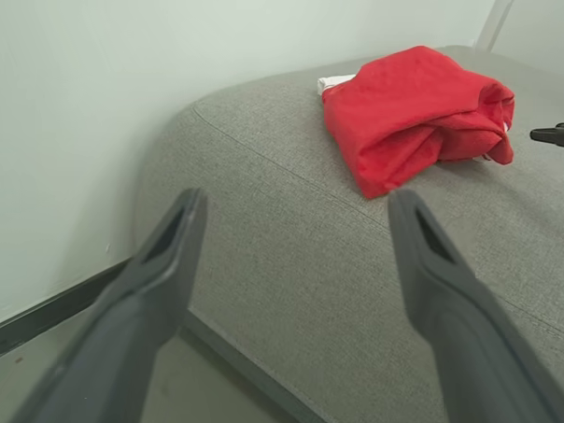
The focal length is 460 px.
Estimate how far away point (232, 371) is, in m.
0.61
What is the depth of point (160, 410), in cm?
54.1
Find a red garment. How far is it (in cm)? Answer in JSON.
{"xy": [418, 113], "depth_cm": 42.2}
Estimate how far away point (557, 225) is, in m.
0.44
